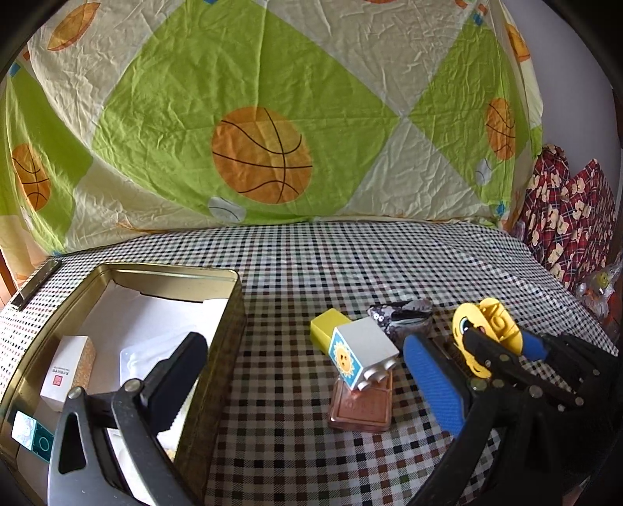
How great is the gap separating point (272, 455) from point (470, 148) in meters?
0.58

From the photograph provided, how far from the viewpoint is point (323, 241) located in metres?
0.37

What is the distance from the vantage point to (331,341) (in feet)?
0.54

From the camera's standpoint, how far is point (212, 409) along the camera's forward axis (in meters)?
0.12

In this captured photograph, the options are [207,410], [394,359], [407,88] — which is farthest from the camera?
[407,88]

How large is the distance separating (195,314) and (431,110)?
0.49 meters

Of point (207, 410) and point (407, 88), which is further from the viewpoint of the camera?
point (407, 88)

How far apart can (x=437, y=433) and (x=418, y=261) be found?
10.12 inches

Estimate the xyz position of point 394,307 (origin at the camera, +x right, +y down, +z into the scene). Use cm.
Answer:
(8.1, 3.8, 20.3)

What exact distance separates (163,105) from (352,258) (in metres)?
0.37

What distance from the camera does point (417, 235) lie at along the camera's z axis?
398mm

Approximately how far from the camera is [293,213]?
400mm

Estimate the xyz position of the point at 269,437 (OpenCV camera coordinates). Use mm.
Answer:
(-24, 117, 131)

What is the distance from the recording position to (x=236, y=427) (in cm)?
13.6

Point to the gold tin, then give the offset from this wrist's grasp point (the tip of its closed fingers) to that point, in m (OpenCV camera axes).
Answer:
[224, 350], offset (-0.058, 0.026, 0.027)

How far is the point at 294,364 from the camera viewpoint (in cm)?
18.8

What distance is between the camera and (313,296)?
26.4 centimetres

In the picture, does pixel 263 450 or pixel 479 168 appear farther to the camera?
pixel 479 168
